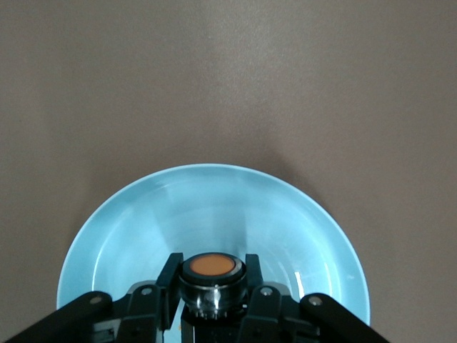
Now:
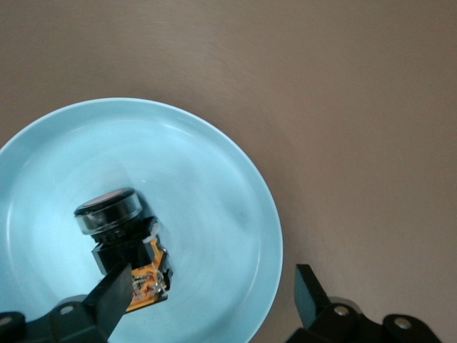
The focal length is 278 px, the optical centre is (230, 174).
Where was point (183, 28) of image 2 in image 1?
[336, 118]
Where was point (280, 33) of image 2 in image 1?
[426, 154]
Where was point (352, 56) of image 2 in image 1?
out of view
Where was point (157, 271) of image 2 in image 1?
out of view
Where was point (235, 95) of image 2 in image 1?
[361, 196]
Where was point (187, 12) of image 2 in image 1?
[345, 105]
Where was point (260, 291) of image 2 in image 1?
out of view
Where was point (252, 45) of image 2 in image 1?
[394, 155]
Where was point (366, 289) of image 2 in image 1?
out of view
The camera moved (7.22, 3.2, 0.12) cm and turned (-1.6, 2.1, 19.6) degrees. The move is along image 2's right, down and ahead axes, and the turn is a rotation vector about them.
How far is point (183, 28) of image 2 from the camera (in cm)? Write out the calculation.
Same point in image 1: (336, 118)
Lens distortion: small
Corrected for the turn = (336, 118) rotated by (1.6, -2.1, -19.6) degrees = (299, 80)
Parallax in x = 299 - 183 = 116 px
Pixels from centre = 299 - 230 = 69 px
Depth = (focal length * move right - pixels from centre * move ahead) / parallax = (278 * 7.22 - 69 * 0.12) / 116 = (2007.16 - 8.28) / 116 = 1998.88 / 116 = 17.2 cm
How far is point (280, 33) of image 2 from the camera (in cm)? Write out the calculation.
Same point in image 1: (426, 154)
Lens distortion: small
Corrected for the turn = (426, 154) rotated by (1.6, -2.1, -19.6) degrees = (393, 85)
Parallax in x = 393 - 280 = 113 px
Pixels from centre = 393 - 230 = 163 px
Depth = (focal length * move right - pixels from centre * move ahead) / parallax = (278 * 7.22 - 163 * 0.12) / 113 = (2007.16 - 19.56) / 113 = 1987.6 / 113 = 17.6 cm
